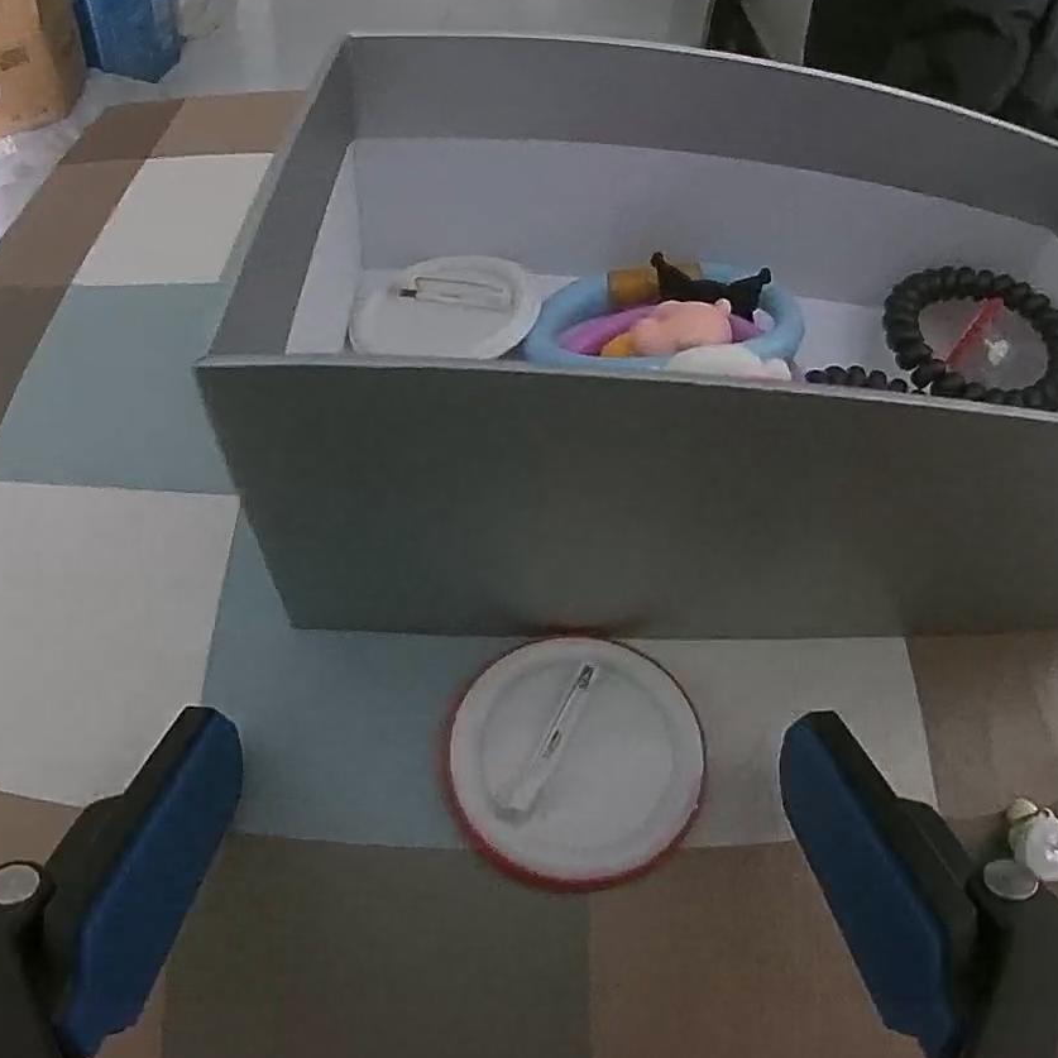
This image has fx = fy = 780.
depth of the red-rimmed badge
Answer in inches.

4.5

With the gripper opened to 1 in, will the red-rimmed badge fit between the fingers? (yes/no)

no

